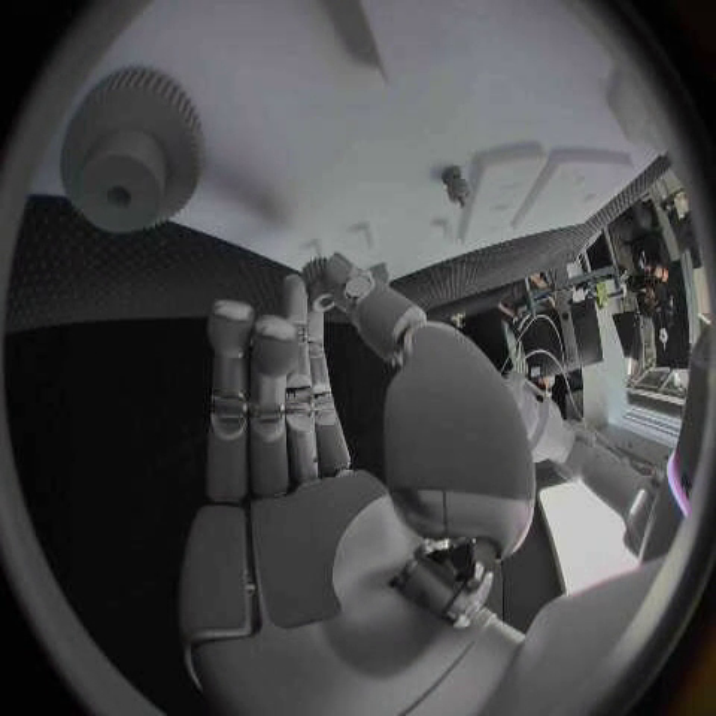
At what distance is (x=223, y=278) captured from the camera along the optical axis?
0.511 feet

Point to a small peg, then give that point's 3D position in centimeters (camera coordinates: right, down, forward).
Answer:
[454, 182], at (6.4, -8.8, 9.9)

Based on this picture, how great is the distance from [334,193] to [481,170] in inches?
3.72

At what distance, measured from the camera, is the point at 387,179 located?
103 millimetres

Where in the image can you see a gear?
[132, 146]

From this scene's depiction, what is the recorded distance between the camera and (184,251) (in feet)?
0.338

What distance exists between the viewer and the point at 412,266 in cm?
24.9

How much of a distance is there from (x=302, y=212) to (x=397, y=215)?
0.074 m

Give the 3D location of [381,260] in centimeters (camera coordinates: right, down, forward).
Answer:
(3.2, -8.6, 21.0)

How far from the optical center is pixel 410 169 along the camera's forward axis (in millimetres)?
97

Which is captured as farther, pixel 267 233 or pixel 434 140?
pixel 267 233

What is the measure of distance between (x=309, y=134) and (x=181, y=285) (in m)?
0.152

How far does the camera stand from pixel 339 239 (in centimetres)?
15.5

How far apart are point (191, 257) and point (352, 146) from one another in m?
0.124

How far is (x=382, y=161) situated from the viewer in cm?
9.0

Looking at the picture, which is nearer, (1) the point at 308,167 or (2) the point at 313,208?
(1) the point at 308,167

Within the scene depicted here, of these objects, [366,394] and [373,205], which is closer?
[373,205]

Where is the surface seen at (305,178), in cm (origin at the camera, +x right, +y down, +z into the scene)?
(-2.5, -7.7, 8.9)

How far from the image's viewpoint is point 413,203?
0.422ft
